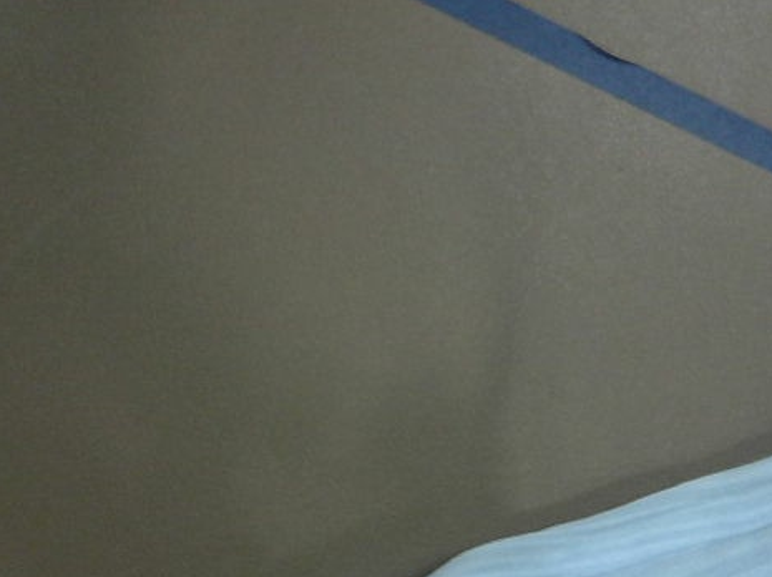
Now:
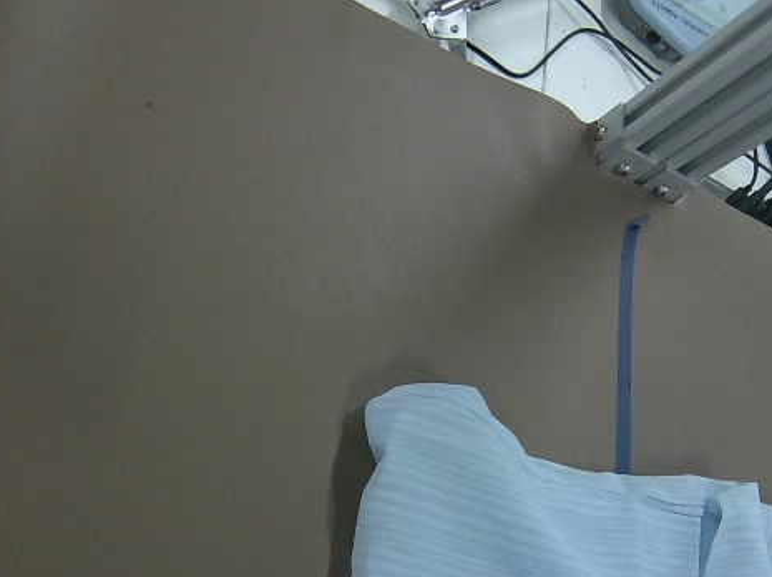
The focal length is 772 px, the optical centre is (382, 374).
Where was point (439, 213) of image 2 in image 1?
out of view
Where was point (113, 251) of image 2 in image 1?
out of view
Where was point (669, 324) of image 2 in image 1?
out of view
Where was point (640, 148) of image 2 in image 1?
out of view
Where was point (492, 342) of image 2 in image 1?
out of view
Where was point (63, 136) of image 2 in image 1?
out of view
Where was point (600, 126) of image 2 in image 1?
out of view
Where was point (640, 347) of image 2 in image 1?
out of view
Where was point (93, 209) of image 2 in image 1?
out of view
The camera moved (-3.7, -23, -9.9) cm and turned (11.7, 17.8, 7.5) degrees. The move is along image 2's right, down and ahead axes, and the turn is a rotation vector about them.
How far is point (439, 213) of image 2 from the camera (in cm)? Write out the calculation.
Match in image 1: out of view, so can't triangulate
Depth by eye ≈ 39.8 cm
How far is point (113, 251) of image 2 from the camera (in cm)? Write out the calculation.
Match in image 1: out of view, so can't triangulate
Depth by eye ≈ 31.1 cm
